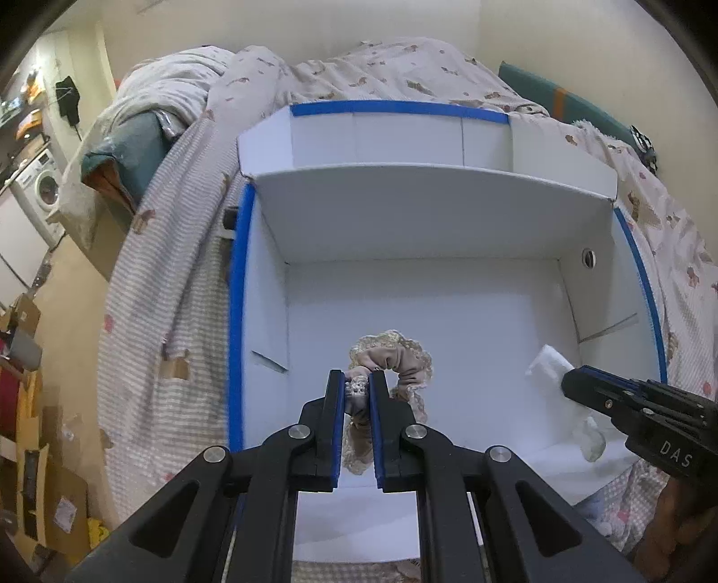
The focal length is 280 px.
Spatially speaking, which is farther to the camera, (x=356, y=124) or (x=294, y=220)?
(x=356, y=124)

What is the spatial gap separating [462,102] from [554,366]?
997 millimetres

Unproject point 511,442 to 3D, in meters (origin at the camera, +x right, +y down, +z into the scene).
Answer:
(0.146, 0.129, 0.207)

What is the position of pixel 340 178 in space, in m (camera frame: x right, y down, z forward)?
(-0.010, -0.083, 0.169)

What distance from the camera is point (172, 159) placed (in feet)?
1.11

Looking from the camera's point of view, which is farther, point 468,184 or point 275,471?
point 468,184

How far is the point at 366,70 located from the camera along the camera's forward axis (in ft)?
2.48

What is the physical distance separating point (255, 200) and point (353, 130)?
245 millimetres

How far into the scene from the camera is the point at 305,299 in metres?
0.26

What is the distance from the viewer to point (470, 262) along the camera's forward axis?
0.27 metres

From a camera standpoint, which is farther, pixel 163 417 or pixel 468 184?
pixel 163 417

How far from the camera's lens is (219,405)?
23.7cm

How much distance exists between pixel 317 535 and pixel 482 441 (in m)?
0.17

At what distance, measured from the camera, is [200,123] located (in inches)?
15.05

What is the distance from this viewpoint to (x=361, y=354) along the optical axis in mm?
131

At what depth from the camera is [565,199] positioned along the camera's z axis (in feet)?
0.58

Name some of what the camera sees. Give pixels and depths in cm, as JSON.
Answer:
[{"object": "white box", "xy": [449, 314], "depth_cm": 25.5}]

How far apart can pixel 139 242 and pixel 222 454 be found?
356 mm
